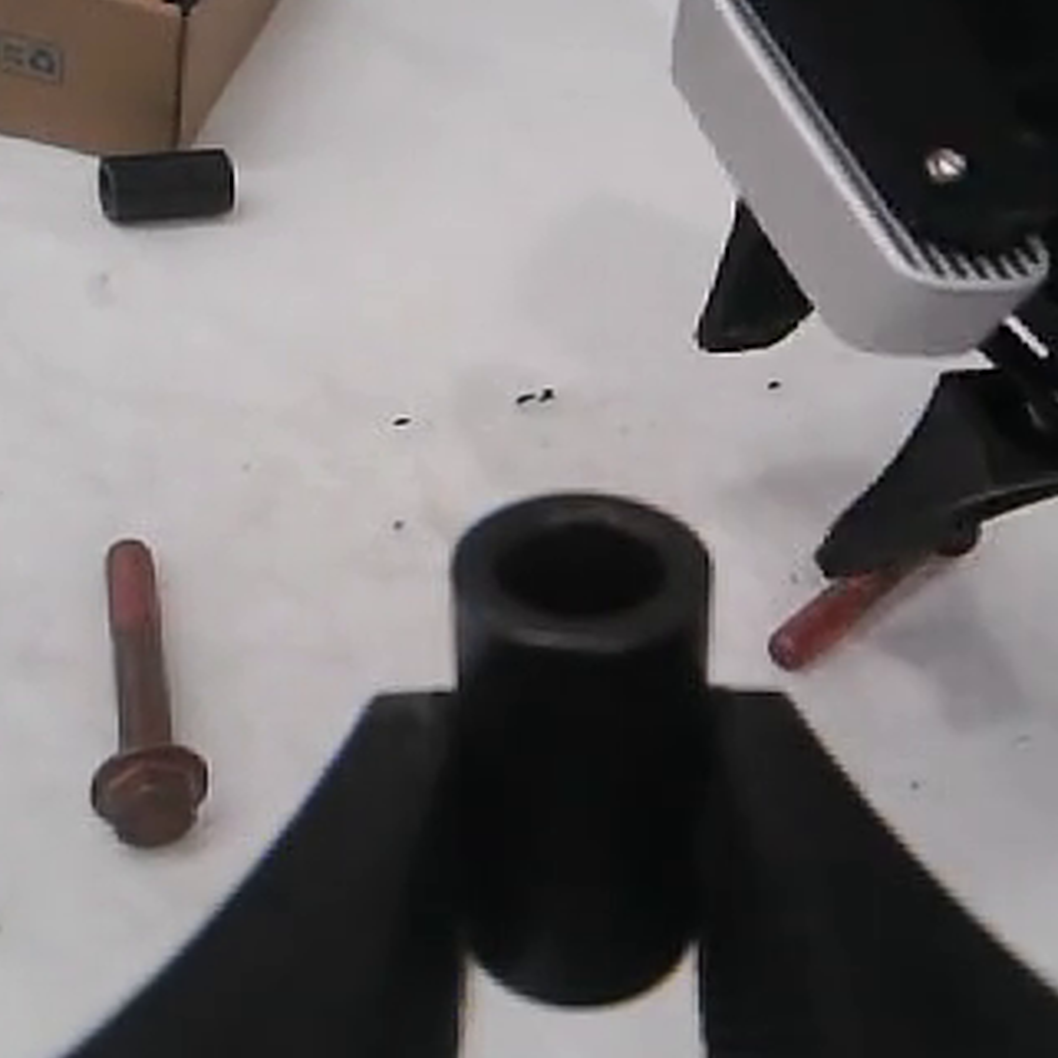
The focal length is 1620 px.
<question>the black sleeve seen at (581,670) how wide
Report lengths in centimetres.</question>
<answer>1.7 centimetres</answer>
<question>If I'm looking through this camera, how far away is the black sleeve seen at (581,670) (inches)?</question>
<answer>4.0 inches</answer>
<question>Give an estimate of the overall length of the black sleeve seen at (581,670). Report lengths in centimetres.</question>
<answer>3.5 centimetres</answer>
